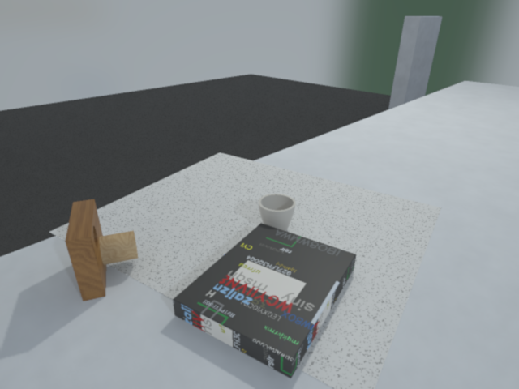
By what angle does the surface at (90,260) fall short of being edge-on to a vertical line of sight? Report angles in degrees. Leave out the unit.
0
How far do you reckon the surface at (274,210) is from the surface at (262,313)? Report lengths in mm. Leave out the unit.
156
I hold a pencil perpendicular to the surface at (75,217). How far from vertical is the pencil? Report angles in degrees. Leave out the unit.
0
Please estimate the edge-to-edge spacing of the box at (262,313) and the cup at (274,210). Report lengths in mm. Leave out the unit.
8
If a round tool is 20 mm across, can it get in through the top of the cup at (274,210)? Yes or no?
yes
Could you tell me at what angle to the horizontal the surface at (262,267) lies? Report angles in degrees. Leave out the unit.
0
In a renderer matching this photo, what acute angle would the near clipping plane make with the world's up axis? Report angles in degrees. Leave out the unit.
27
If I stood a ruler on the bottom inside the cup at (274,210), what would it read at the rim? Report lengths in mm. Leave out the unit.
37
